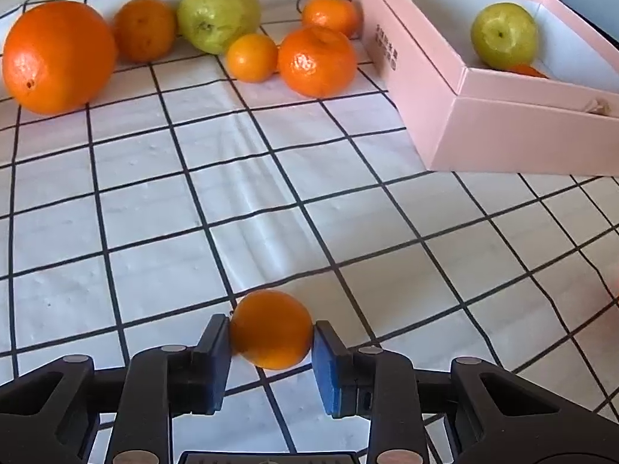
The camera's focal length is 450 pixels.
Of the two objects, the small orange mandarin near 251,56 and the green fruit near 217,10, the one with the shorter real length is the small orange mandarin.
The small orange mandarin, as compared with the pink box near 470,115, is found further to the left in the image.
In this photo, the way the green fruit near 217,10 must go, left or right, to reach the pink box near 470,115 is right.
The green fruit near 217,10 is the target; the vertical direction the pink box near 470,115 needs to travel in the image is up.
